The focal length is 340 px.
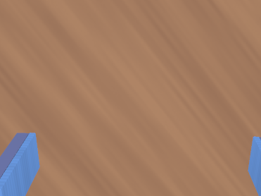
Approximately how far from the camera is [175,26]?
0.527 feet

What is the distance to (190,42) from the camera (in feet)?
0.530

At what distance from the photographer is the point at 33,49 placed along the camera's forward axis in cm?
16.1

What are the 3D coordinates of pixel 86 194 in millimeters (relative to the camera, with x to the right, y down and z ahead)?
(-21, 47, 169)

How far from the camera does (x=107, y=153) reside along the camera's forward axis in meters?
0.167

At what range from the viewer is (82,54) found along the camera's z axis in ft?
0.531

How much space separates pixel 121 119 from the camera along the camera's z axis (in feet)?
0.542

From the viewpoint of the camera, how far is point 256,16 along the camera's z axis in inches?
6.32

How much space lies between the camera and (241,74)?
0.536 ft

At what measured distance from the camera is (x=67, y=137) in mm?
166
